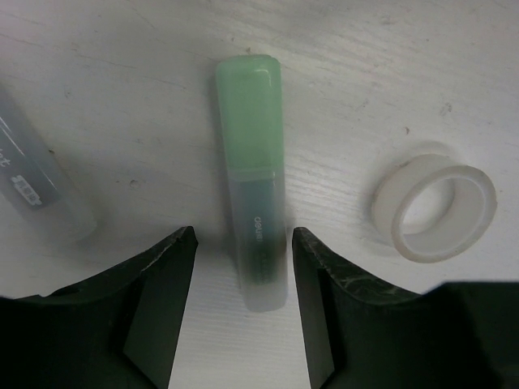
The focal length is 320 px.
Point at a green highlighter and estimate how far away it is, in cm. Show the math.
Pixel: (254, 178)
Edges: (228, 184), (284, 181)
Size in the image = √((284 - 228)² + (184 - 181)²) = 56 px
True size ≈ 2.4 cm
Distance from the camera = focal length · true size / size in the image = 320 · 2.4 / 56 = 13.7 cm
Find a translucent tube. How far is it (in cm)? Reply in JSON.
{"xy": [36, 174], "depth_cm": 12.0}
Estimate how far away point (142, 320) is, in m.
0.08
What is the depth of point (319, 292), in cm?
8.4
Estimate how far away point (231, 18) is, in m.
0.12
